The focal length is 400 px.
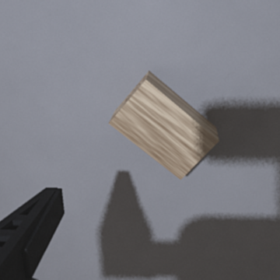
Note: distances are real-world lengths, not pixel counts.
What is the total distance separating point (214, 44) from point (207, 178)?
0.280 ft

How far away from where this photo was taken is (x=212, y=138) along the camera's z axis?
22.1cm

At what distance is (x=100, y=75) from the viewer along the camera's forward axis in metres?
0.237

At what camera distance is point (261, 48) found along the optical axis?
8.70 inches

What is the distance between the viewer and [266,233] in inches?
10.52

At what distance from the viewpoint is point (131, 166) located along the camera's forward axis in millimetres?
257

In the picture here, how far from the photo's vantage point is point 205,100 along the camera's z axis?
236 millimetres

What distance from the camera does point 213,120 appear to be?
240 millimetres

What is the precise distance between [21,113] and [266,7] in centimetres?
15.7

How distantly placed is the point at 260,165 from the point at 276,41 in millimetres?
77

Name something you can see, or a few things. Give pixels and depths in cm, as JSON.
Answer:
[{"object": "block", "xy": [164, 126], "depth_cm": 22.1}]

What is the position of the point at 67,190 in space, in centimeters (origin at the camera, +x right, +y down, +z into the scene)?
(-4.8, 3.3, 26.8)

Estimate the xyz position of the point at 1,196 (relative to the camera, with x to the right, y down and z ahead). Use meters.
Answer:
(-0.093, 0.038, 0.275)

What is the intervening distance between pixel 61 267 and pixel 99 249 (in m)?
0.033

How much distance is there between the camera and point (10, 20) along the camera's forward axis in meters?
0.230
